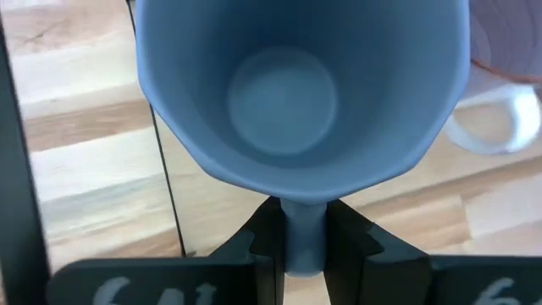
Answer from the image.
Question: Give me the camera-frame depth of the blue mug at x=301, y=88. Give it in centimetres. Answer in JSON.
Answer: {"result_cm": 13.8}

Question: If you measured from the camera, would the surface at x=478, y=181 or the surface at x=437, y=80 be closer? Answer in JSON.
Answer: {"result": "surface at x=437, y=80"}

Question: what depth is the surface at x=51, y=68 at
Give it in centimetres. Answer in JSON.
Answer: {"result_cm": 24.8}

